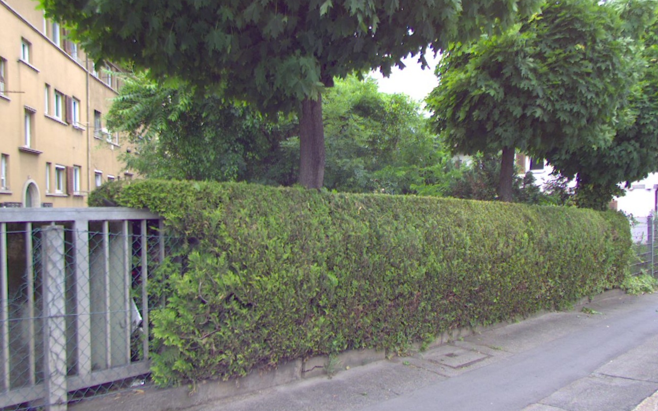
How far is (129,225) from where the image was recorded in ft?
11.6

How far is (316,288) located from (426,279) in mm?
1660

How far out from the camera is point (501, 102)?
728 centimetres

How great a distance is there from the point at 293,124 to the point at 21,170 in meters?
10.9

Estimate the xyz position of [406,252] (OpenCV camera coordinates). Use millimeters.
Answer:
(753, 447, 5303)

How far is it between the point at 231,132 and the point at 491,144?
6.95 metres

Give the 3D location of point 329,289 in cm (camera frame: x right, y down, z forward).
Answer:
(0, 69, 449)

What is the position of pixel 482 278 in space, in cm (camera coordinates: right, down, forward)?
(181, 84, 647)

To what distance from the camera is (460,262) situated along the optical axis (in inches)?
237

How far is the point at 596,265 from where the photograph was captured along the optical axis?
9613 millimetres

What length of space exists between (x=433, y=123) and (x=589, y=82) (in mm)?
2224

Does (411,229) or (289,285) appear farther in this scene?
(411,229)

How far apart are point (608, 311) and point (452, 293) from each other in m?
4.07

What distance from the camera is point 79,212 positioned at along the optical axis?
3.14 m

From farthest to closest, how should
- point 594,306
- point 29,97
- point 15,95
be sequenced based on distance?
point 29,97 → point 15,95 → point 594,306

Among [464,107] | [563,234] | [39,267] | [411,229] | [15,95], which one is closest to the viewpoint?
[39,267]

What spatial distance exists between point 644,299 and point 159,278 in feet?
32.6

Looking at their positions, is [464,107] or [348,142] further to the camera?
[348,142]

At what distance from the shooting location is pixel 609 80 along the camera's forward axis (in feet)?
23.9

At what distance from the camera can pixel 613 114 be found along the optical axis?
27.2ft

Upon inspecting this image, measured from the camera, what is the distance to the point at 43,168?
19.1m

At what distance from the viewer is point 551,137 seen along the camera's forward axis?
779 centimetres

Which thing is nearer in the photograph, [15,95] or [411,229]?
[411,229]
